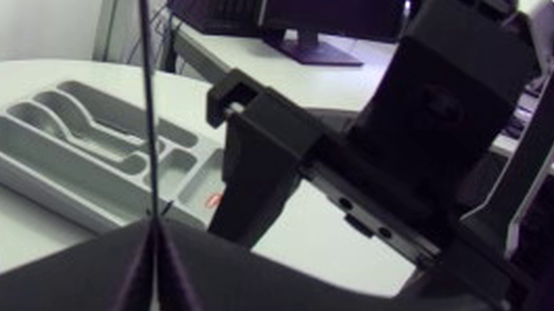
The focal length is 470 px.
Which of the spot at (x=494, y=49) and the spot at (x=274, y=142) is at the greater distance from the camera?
The spot at (x=274, y=142)
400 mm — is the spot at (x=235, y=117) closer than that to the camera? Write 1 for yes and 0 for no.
1
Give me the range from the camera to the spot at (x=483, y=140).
146 mm
